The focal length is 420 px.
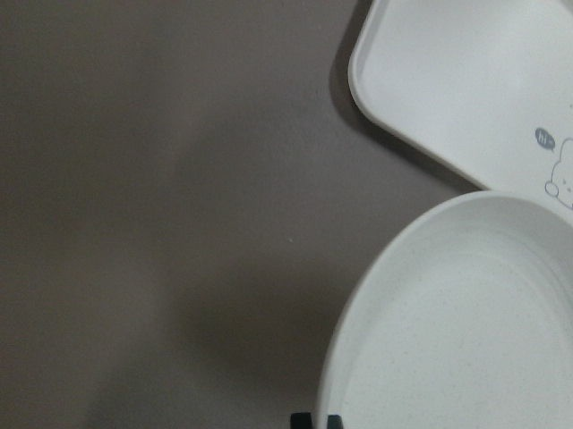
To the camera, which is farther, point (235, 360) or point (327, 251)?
point (327, 251)

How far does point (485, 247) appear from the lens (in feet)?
0.621

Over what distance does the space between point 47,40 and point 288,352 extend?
21.1 centimetres

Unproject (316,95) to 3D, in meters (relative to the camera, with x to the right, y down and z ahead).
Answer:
(0.019, -0.078, 0.265)

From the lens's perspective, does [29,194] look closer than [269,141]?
Yes

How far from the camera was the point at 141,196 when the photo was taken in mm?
219

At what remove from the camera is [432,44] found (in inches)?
12.07

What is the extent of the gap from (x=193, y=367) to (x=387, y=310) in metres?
0.115

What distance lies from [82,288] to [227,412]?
10.4 cm

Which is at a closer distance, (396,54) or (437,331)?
(437,331)

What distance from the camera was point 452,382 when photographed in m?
0.182

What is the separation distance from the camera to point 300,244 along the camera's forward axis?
256mm

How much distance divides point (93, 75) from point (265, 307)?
155mm

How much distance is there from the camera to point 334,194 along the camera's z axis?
268mm

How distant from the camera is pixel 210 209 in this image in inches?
9.20

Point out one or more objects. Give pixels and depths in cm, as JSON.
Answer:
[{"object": "plate", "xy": [466, 331], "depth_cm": 18.8}]

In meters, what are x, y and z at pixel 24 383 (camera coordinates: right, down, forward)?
(-0.122, 0.078, 0.193)

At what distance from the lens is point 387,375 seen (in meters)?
0.170
